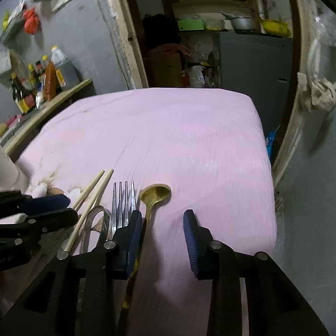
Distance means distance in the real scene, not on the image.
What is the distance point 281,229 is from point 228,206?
89.4 cm

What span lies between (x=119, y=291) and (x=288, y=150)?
85.6cm

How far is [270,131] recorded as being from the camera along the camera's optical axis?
0.960 meters

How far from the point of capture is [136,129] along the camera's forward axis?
0.701 ft

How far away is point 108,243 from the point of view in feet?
0.241

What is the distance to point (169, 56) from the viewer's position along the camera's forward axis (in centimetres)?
115.9

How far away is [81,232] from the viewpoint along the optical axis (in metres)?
0.123

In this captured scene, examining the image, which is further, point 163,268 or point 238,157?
point 238,157

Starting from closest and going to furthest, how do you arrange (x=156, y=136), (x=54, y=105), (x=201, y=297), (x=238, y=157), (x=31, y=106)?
1. (x=201, y=297)
2. (x=238, y=157)
3. (x=156, y=136)
4. (x=54, y=105)
5. (x=31, y=106)

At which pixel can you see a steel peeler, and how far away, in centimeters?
[95,222], 12.9 centimeters

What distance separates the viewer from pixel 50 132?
10.34 inches

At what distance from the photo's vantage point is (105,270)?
5.6 centimetres

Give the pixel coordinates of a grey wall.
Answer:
(328,181)

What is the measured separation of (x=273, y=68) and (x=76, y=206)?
3.502 ft

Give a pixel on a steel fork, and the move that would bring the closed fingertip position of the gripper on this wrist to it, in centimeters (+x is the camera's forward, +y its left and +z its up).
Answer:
(120, 211), offset (0.6, 3.7, 0.2)

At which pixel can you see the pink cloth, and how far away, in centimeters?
[185, 144], 18.0 centimeters

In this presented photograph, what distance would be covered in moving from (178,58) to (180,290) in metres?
1.568

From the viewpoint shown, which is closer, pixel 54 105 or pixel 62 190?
pixel 62 190

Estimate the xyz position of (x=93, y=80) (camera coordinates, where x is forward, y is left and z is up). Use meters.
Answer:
(0.616, 0.347, 0.425)

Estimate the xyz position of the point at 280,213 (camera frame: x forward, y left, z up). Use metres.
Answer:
(0.760, -0.687, -0.265)

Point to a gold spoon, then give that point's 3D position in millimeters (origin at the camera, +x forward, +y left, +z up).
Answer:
[156,194], at (141, 11, -23)

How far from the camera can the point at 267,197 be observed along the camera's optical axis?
124 mm
